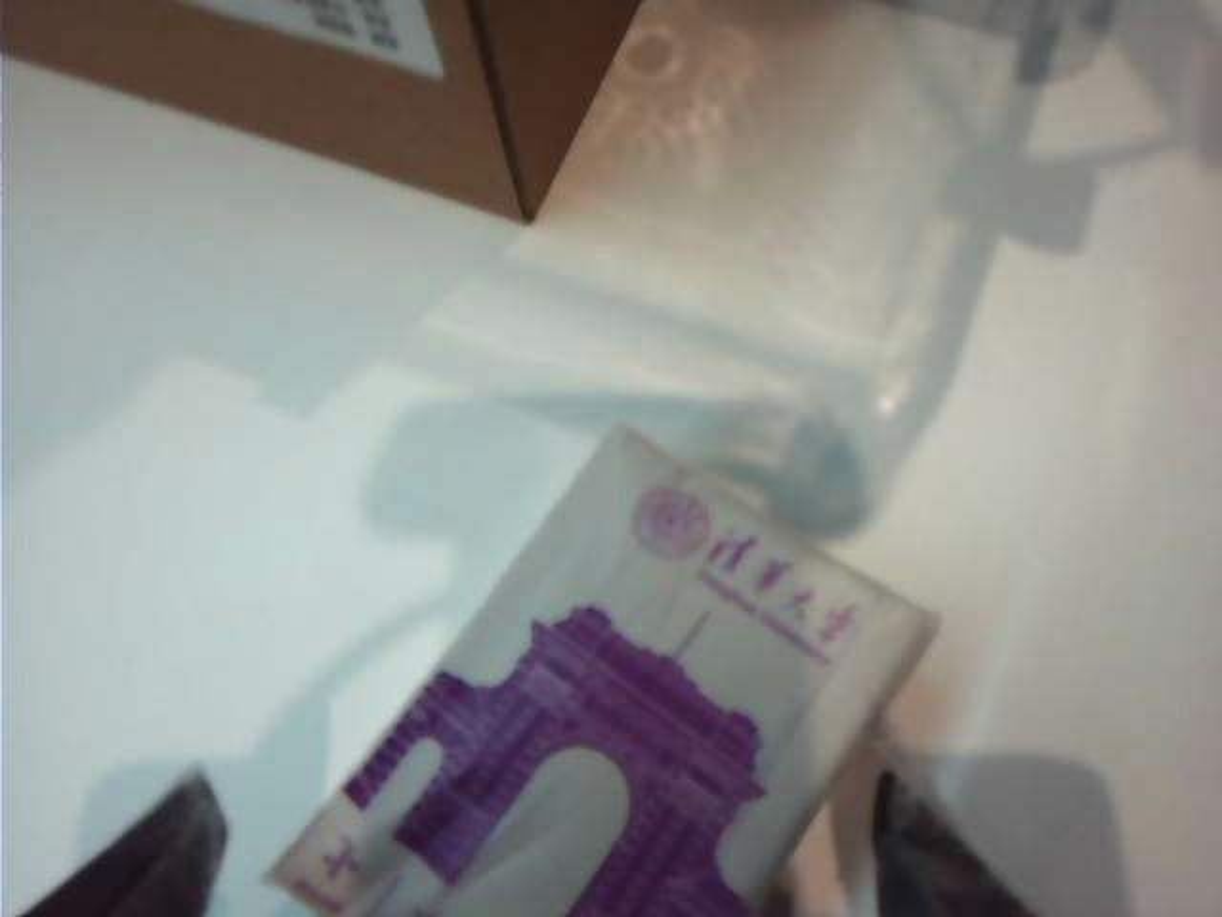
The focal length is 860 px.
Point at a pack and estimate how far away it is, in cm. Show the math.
Pixel: (611, 747)
Endpoints: (447, 650), (781, 868)
Apparent size = √((781 − 447)² + (868 − 650)²) = 399 px
True size ≈ 4.7 cm
Distance = focal length × true size / apparent size = 860 × 4.7 / 399 = 10.1 cm
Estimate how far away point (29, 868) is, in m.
0.13
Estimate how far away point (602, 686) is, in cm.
10.4
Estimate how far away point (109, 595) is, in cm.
14.4
